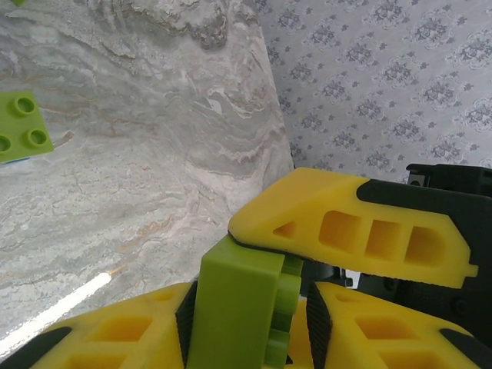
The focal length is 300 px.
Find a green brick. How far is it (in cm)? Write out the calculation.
Pixel: (248, 286)
Edge pixels: (196, 300), (293, 313)
Apparent size = sqrt((293 - 196)^2 + (313 - 300)^2) = 98 px
Actual size: about 2.5 cm
Distance from the camera = focal length * actual size / apparent size = 300 * 2.5 / 98 = 7.7 cm
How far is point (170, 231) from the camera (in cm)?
35.7
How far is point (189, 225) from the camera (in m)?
0.385
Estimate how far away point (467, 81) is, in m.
0.552
